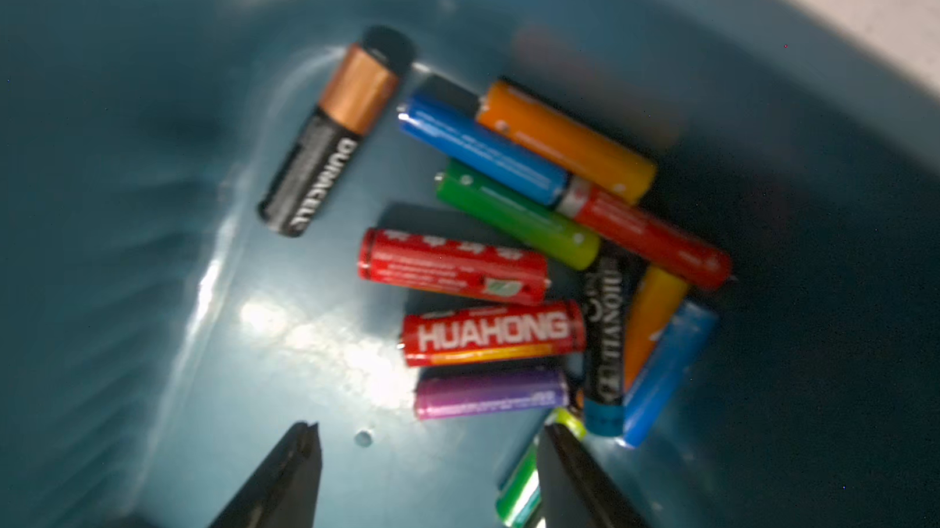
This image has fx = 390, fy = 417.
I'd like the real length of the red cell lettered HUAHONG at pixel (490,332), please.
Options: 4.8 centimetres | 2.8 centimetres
4.8 centimetres
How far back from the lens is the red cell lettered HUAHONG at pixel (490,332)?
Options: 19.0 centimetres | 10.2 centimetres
10.2 centimetres
